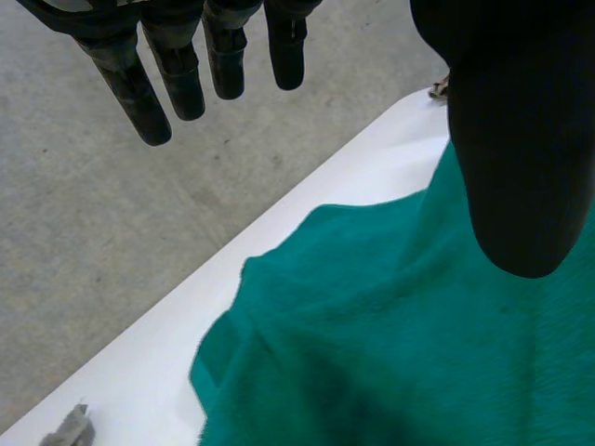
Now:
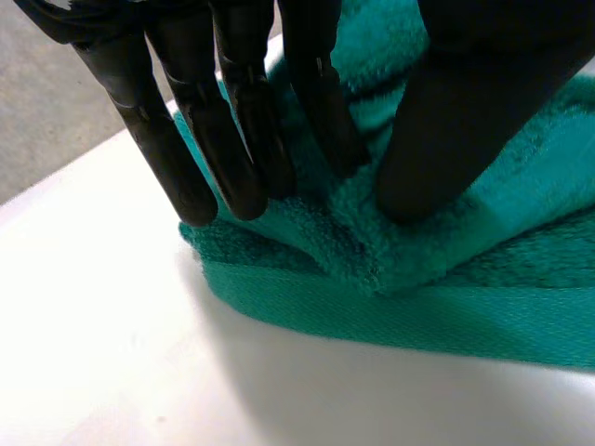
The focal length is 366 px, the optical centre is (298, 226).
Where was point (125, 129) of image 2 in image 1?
[198, 269]
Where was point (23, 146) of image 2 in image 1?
[122, 295]
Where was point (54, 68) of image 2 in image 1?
[146, 231]
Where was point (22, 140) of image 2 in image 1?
[122, 291]
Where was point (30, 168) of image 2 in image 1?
[126, 313]
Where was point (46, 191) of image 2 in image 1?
[149, 334]
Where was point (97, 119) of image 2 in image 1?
[176, 264]
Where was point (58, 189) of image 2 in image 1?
[164, 331]
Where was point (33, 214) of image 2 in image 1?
[155, 357]
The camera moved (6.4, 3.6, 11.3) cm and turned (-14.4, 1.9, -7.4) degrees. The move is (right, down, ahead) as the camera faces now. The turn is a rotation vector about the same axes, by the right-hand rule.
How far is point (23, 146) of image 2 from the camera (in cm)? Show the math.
Same point in image 1: (122, 295)
Lens distortion: small
With the camera's turn undone = (122, 295) rotated by (14.4, -1.9, 7.4) degrees = (107, 179)
Disparity in x = 107 − 23 = 84 px
Pixels from centre = 107 − 298 = -191 px
Depth = (focal length × move right − pixels from centre × move ahead) ÷ disparity = (366 × 6.4 − (-191) × 11.3) ÷ 84 = (2342.4 − (-2158.3)) ÷ 84 = 4500.7 ÷ 84 = 53.6 cm
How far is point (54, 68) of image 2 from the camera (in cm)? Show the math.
Same point in image 1: (146, 231)
Lens distortion: small
With the camera's turn undone = (146, 231) rotated by (14.4, -1.9, 7.4) degrees = (133, 115)
Disparity in x = 133 − 54 = 79 px
Pixels from centre = 133 − 298 = -165 px
Depth = (focal length × move right − pixels from centre × move ahead) ÷ disparity = (366 × 6.4 − (-165) × 11.3) ÷ 79 = (2342.4 − (-1864.5)) ÷ 79 = 4206.9 ÷ 79 = 53.3 cm
